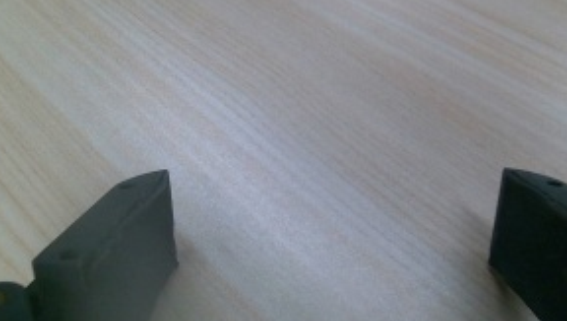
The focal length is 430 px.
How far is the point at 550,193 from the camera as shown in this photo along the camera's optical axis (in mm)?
73

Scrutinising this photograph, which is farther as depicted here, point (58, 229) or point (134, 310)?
point (58, 229)

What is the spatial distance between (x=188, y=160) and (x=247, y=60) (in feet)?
0.129

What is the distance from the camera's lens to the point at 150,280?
0.261 feet

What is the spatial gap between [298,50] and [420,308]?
8.5 centimetres

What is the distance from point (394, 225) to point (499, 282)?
27mm

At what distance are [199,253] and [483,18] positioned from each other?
119mm

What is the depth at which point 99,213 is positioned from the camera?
72 mm

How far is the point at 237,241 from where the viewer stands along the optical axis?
0.106m

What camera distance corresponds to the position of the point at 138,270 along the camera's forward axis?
0.074 metres

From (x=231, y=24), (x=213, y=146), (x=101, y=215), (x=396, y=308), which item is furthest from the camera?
(x=231, y=24)

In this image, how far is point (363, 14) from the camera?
0.145 meters

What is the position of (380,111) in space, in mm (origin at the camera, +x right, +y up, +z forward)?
(29, 14, 125)

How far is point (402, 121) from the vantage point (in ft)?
0.403

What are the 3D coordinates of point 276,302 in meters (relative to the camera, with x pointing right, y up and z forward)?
(-0.001, -0.033, 0.099)

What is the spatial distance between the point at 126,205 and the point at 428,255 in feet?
0.230

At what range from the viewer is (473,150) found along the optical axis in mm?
117

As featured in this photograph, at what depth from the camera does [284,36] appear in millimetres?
141

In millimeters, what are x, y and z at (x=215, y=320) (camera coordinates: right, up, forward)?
(-15, -36, 97)

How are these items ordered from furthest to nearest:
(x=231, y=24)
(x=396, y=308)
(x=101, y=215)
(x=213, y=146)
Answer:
(x=231, y=24)
(x=213, y=146)
(x=396, y=308)
(x=101, y=215)

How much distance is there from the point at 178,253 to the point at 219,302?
1.6cm

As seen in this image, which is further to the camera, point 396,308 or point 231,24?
point 231,24

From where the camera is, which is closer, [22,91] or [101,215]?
[101,215]
